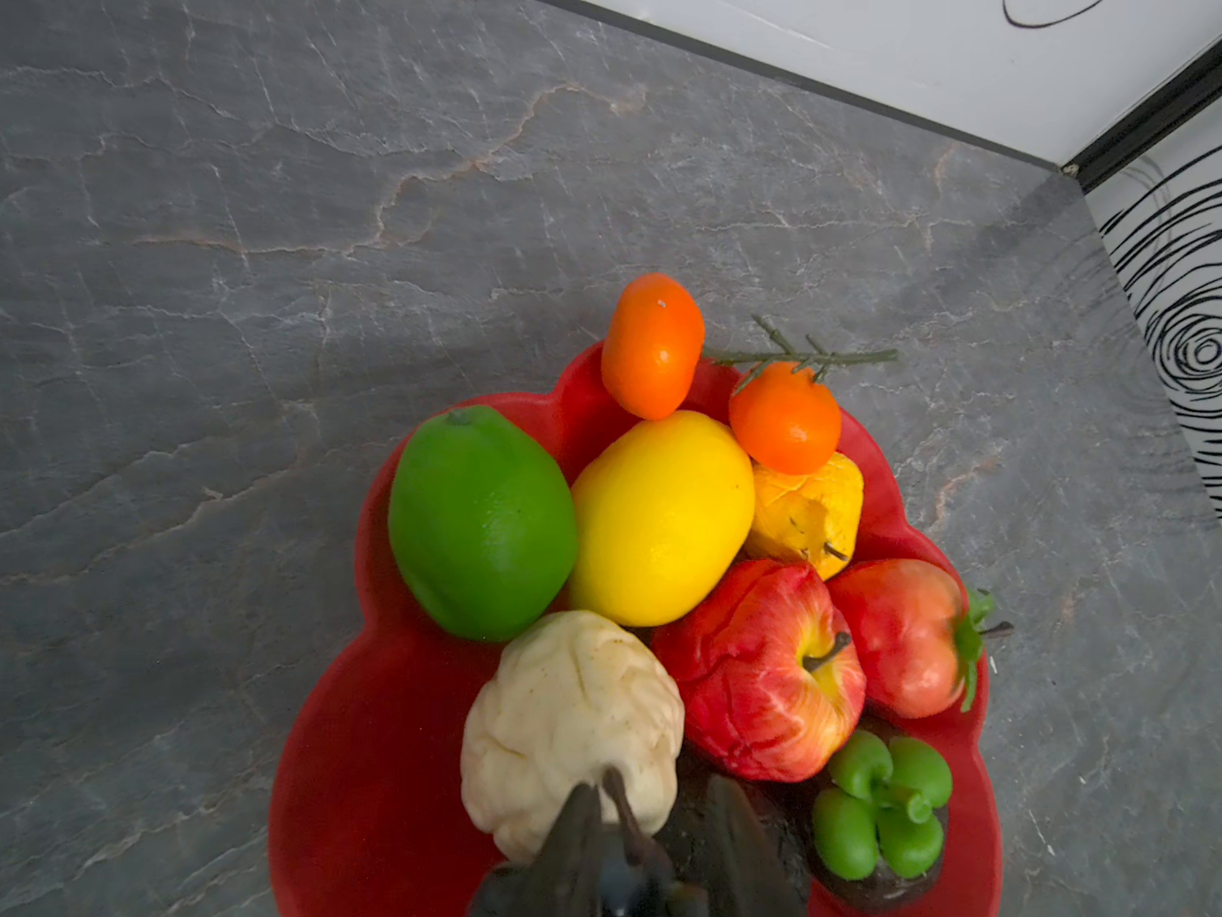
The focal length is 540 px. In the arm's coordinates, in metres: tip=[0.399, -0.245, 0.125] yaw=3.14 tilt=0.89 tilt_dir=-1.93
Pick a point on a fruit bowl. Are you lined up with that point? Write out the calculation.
Fruit bowl: pixel (378, 853)
Where the gripper would land, going straight down: (607, 791)
Gap right in the image ~ -0.042 m
Gap up in the image ~ -0.017 m
Image right, in the arm's axes = (cos(yaw), sin(yaw)) = (cos(3.14), sin(3.14)) = (-1.000, 0.002)
Image up, in the arm's axes = (-sin(yaw), cos(yaw)) = (-0.002, -1.000)
Move = gap right * image right + gap up * image up = -0.042 * (-1.000, 0.002) + (-0.017) * (-0.002, -1.000) = (0.042, 0.017) m
Goal = tip + move = (0.399, -0.245) + (0.042, 0.017) = (0.441, -0.228) m
Distance to move = sqrt(0.042**2 + 0.017**2) = 0.045 m
Lined up (within 0.02 m)? 0.045 >= 0.02, so no
